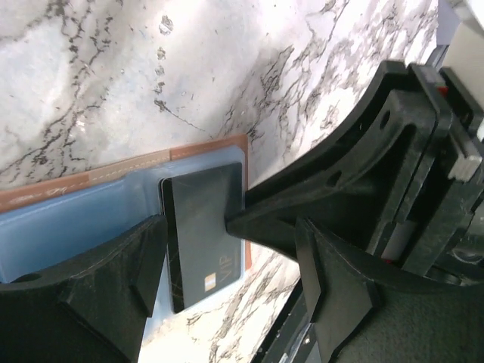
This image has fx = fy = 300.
[INFO] the dark credit card offset from gripper (L/R): 19 mm left
[INFO] forward distance from the gripper tips along the approach axis to the dark credit card: 8 mm
